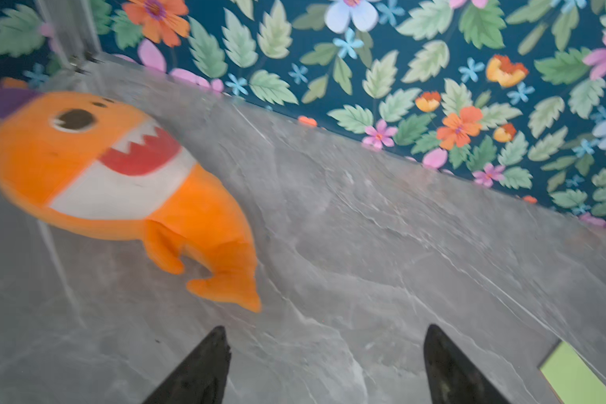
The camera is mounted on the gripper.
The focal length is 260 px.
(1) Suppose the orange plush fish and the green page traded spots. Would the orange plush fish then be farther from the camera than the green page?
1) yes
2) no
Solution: 1)
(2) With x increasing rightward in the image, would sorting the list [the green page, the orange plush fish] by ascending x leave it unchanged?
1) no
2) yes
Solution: 1)
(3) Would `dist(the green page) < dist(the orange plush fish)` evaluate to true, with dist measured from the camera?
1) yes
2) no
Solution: 2)
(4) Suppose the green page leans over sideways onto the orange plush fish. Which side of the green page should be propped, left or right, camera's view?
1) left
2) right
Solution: 1)
